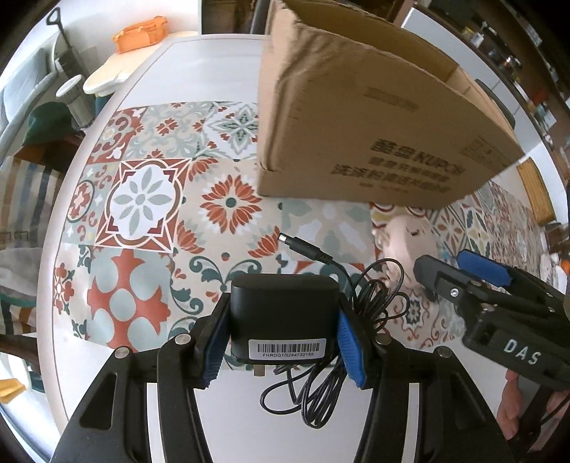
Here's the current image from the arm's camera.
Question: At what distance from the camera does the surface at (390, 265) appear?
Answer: Around 6.7 inches.

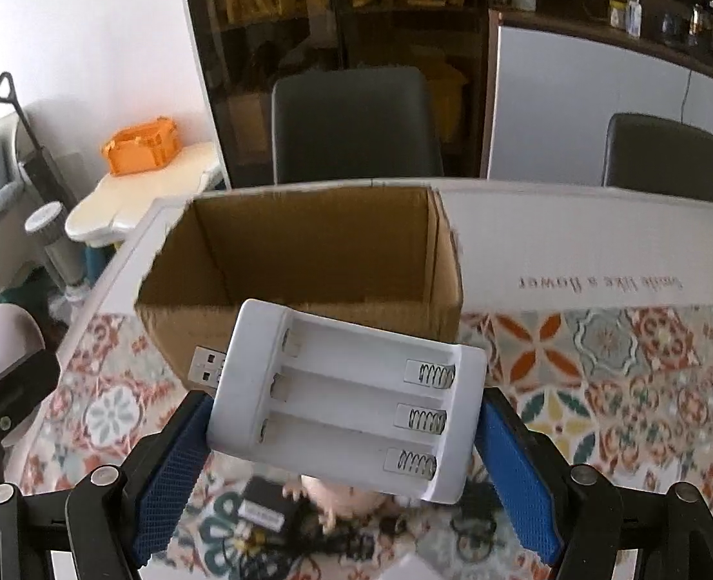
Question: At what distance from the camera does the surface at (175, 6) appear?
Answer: Around 43.6 inches.

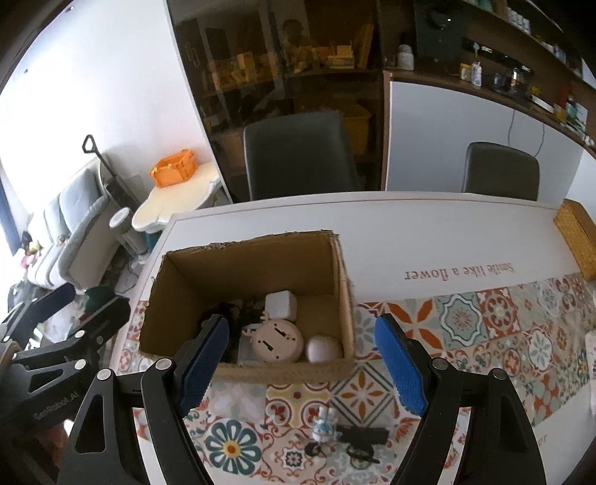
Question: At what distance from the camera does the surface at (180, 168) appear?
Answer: Around 47.8 inches.

